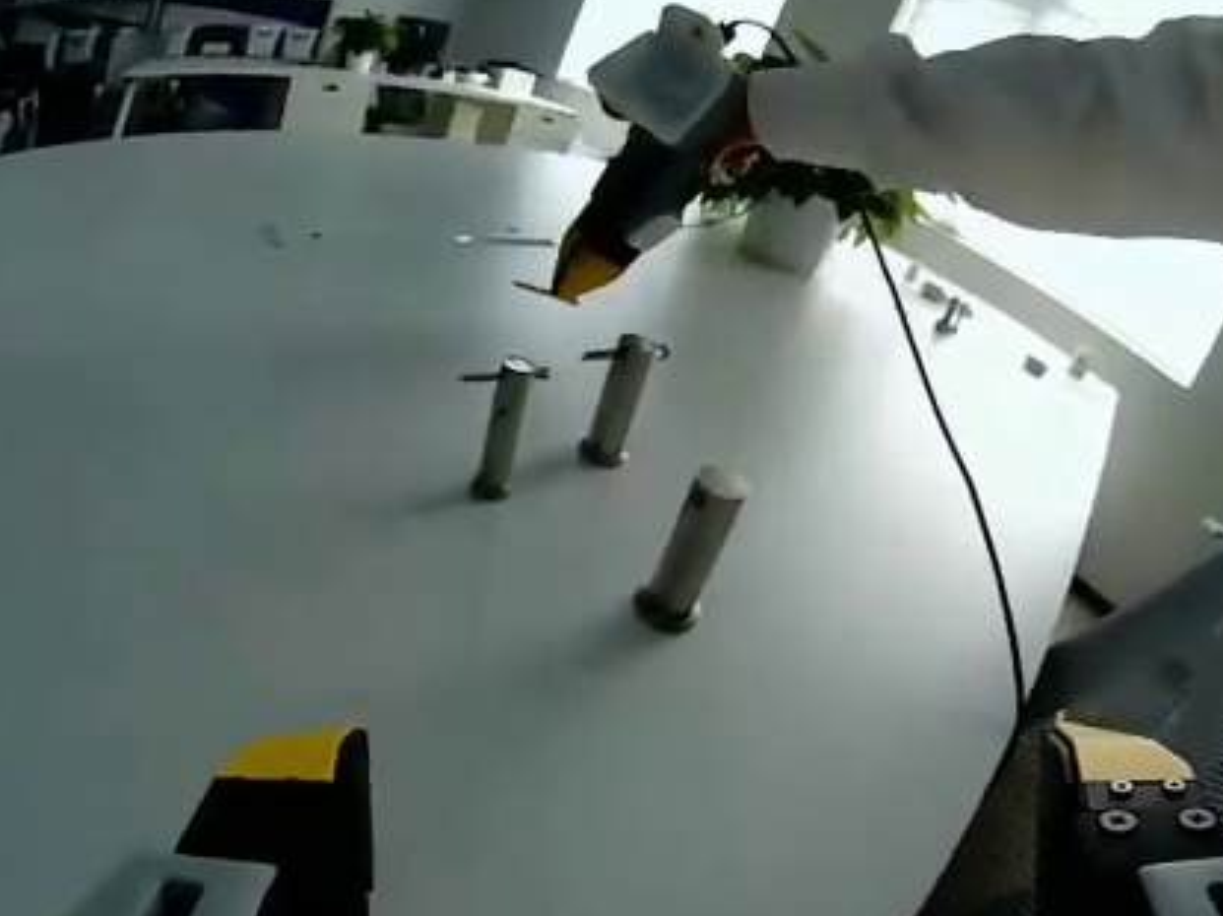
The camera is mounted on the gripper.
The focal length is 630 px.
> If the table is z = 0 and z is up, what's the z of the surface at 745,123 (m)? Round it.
0.18 m
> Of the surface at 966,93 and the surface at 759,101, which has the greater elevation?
the surface at 966,93
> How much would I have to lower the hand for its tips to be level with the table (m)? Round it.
0.07 m
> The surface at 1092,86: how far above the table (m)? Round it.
0.28 m
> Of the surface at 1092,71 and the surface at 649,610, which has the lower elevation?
the surface at 649,610
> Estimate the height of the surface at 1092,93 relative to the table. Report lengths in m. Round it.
0.28 m
